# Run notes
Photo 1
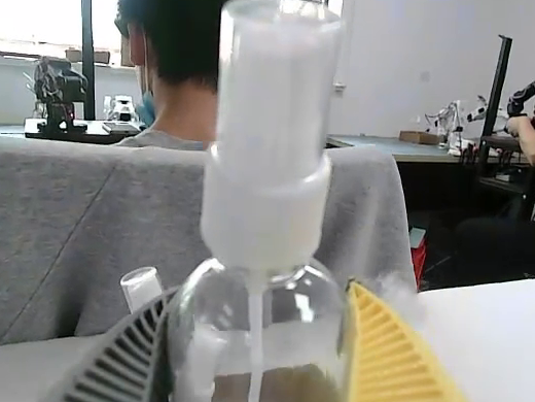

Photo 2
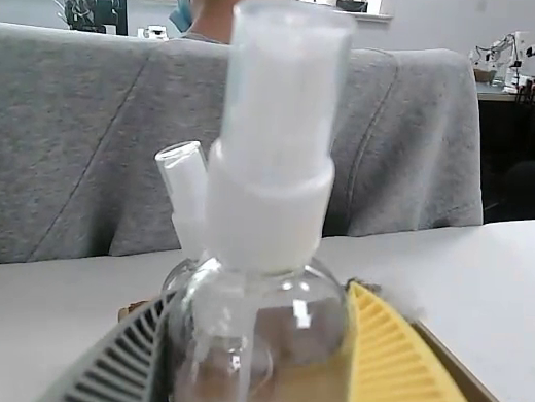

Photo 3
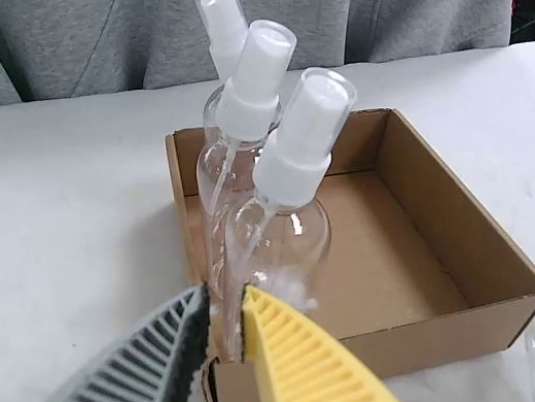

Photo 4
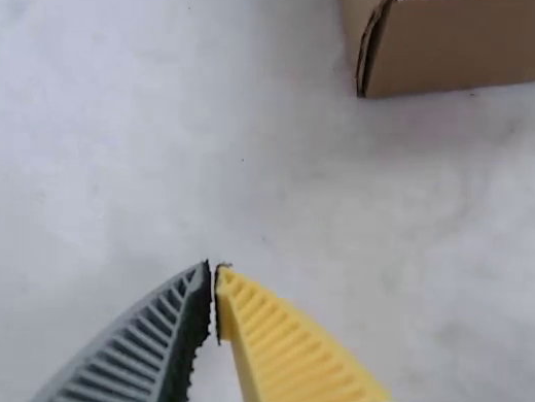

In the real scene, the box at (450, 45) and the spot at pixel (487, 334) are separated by 9 centimetres, point to point.
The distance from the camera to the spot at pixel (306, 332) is 10 centimetres.
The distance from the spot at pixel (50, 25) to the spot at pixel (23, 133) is 5 centimetres.
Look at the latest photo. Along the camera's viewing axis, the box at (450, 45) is 15 centimetres out.
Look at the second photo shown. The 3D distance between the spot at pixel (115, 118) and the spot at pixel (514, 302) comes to 33 centimetres.
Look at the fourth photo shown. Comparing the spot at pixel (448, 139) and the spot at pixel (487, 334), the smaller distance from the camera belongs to the spot at pixel (487, 334).
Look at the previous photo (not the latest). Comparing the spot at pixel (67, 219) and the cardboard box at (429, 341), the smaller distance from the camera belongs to the cardboard box at (429, 341).
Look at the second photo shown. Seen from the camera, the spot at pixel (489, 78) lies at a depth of 214 centimetres.
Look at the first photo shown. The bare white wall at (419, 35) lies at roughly 292 centimetres from the camera.
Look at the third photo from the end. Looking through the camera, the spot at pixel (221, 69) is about 31 centimetres away.
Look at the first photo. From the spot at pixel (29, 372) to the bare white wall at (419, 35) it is 303 centimetres.
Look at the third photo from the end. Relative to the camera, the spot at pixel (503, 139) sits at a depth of 190 centimetres.
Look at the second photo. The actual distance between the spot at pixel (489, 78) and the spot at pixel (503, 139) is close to 39 centimetres.
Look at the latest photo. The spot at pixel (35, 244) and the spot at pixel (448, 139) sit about 16 centimetres from each other.
